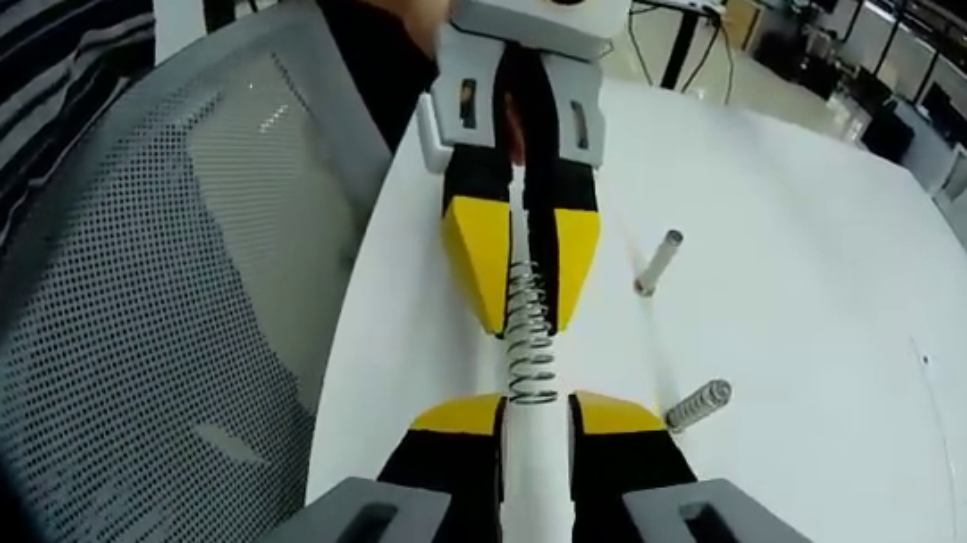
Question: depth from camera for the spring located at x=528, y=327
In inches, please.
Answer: About 5.1 inches.

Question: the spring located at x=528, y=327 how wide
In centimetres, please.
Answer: About 1.5 centimetres across.

